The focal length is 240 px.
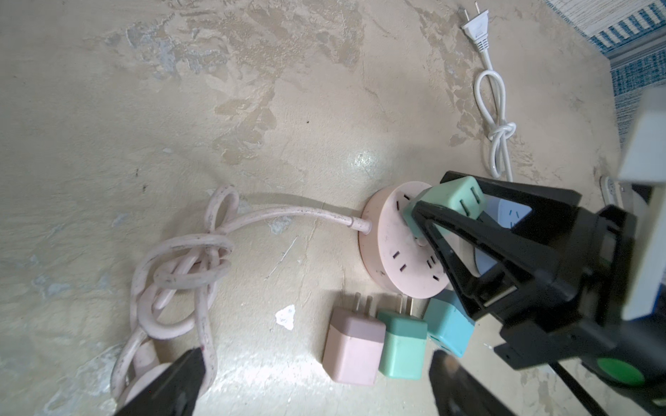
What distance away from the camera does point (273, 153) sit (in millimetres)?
201

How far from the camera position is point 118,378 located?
13.0 cm

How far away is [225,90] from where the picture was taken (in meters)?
0.187

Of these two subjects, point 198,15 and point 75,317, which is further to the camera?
point 198,15

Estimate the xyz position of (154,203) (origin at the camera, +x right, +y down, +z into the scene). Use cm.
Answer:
(-12.4, -0.3, 15.8)

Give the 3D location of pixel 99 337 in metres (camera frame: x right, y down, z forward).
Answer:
(-0.143, 0.074, 0.140)

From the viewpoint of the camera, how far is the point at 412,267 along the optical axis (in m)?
0.216

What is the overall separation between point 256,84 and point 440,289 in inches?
9.25

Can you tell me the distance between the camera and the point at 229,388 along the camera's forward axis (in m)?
0.170

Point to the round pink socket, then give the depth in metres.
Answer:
(390, 248), 0.211 metres

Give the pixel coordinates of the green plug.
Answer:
(446, 202)

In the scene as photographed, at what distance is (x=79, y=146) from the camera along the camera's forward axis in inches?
5.58

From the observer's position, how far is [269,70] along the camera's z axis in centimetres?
20.6

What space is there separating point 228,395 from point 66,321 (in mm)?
110

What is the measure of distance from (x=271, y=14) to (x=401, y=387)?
34.9cm

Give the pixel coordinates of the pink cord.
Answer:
[195,259]

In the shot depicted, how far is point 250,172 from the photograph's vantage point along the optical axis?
19.0cm

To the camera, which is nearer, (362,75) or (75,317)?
(75,317)

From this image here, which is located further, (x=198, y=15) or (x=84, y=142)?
(x=198, y=15)

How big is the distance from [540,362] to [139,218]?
252 mm
